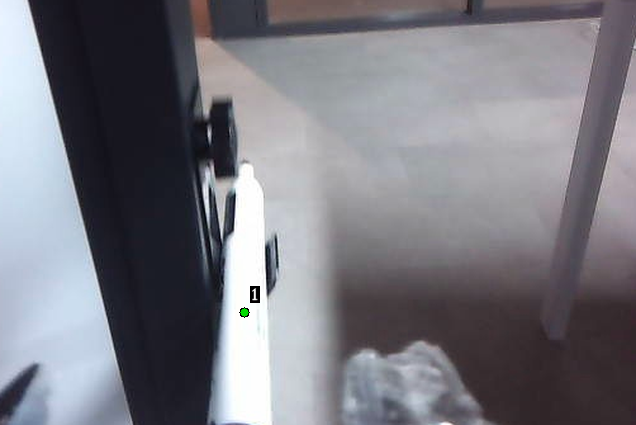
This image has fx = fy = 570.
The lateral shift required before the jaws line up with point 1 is 0.2 inches right.
